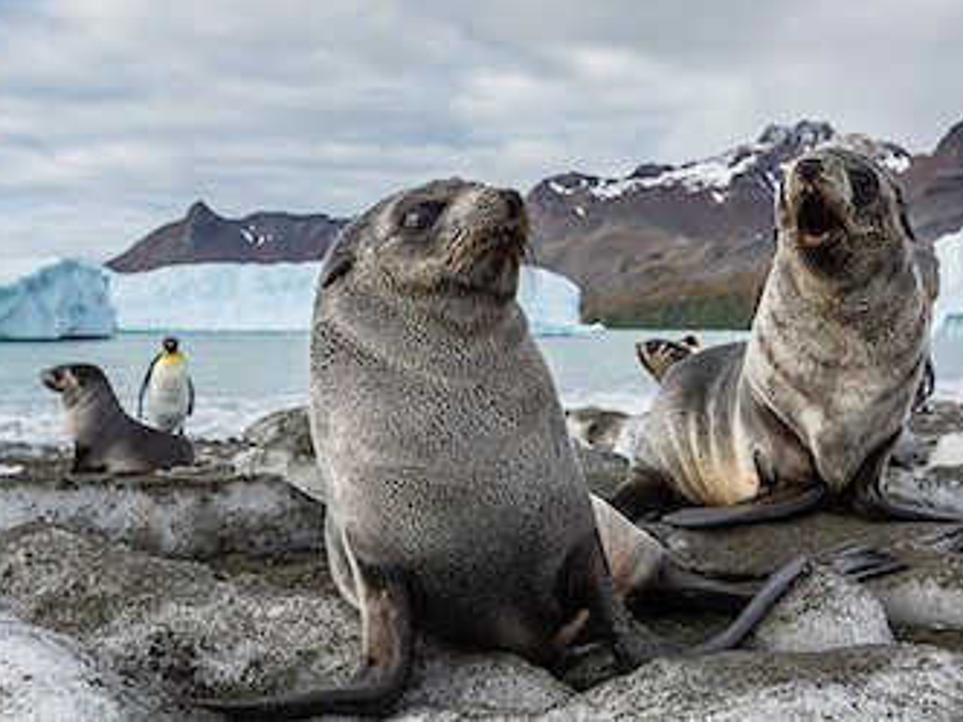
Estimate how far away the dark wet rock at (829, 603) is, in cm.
277.1
